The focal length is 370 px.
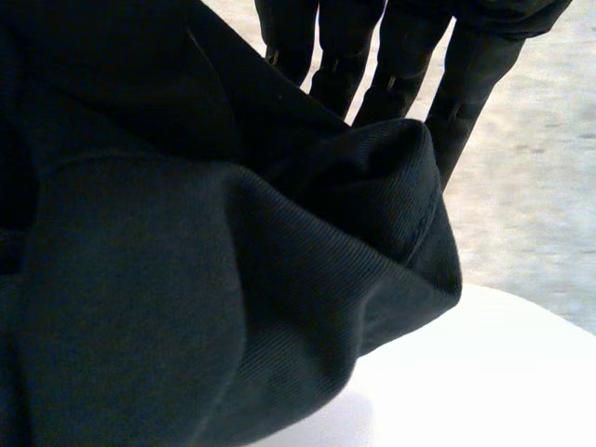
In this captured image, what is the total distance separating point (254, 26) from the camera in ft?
1.664
